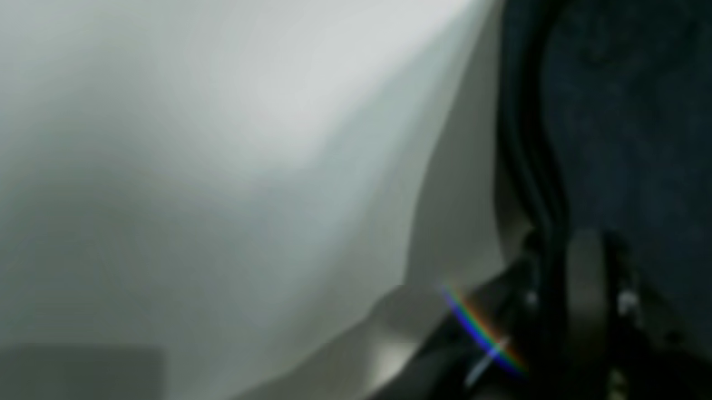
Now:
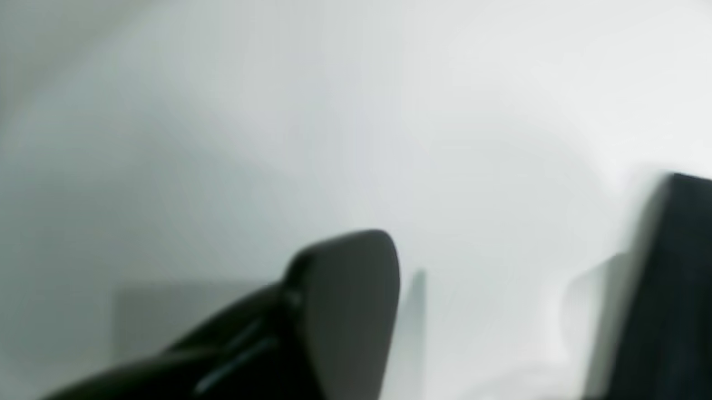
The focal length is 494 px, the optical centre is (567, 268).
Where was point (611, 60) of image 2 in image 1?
out of view
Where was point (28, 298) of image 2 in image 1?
out of view
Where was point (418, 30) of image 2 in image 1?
out of view
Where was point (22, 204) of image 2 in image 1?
out of view
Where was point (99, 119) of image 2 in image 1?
out of view
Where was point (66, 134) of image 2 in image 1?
out of view
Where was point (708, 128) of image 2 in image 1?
out of view
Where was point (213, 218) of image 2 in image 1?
out of view
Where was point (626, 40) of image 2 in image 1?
out of view
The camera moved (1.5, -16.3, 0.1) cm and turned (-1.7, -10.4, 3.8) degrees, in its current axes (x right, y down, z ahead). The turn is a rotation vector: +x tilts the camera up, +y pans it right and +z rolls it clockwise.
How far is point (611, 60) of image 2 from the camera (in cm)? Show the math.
Same point in image 1: out of view, so can't triangulate
Depth by eye ≈ 15.7 cm
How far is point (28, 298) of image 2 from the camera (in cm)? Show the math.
Same point in image 1: out of view, so can't triangulate
Depth by eye ≈ 14.1 cm
